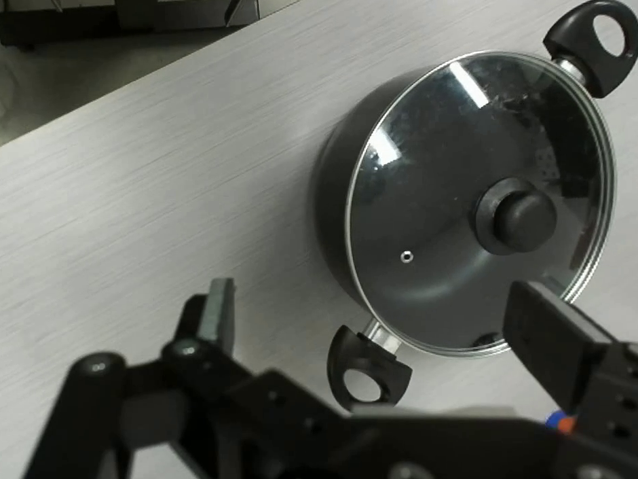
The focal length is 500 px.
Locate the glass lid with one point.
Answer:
(444, 211)

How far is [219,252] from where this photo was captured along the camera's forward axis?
49.0cm

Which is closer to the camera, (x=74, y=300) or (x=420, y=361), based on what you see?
(x=74, y=300)

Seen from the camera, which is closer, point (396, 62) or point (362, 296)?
point (362, 296)

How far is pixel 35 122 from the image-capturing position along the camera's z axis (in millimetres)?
1231

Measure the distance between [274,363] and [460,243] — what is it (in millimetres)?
235

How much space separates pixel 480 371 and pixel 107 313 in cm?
44.2

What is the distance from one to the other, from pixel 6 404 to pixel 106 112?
29.4cm

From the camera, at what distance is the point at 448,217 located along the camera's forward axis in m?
0.423

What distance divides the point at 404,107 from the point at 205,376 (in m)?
0.333

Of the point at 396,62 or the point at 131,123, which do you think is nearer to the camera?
the point at 131,123

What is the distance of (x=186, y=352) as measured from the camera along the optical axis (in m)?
0.109

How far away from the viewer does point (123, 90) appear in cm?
43.1

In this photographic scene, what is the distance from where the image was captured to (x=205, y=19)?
4.007ft

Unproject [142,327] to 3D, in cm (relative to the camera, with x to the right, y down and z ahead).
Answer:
(-17.4, 8.7, 47.9)

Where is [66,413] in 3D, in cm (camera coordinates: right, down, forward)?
(-4.7, 3.2, 8.9)

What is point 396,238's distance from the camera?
1.352 ft

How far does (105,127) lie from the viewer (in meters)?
0.432
